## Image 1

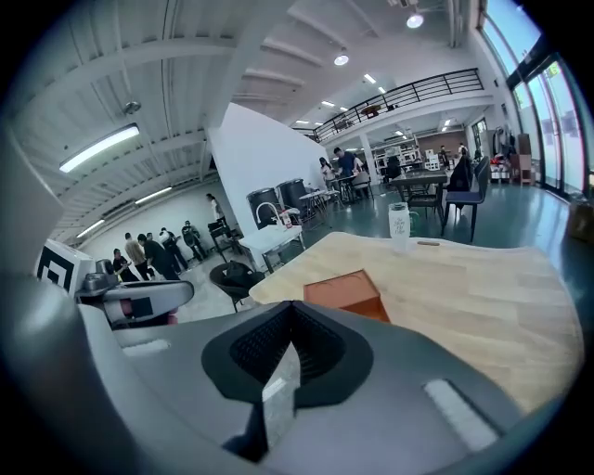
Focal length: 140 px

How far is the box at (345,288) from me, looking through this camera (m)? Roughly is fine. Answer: 0.4 metres
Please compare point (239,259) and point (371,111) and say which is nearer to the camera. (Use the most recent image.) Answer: point (239,259)
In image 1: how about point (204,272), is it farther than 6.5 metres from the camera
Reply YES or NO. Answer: NO
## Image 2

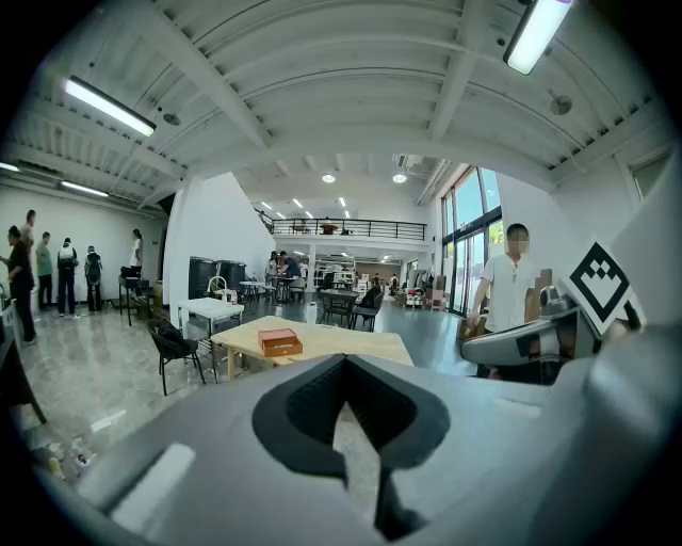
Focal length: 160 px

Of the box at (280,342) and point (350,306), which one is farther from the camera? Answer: point (350,306)
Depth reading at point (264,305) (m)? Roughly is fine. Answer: 3.8 metres
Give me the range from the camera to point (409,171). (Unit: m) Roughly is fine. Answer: 5.3 metres
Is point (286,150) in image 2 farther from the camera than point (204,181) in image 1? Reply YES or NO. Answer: NO
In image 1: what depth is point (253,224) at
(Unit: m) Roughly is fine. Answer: 2.6 metres
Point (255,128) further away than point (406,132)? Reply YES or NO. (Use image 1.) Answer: NO
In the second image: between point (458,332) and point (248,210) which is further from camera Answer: point (248,210)
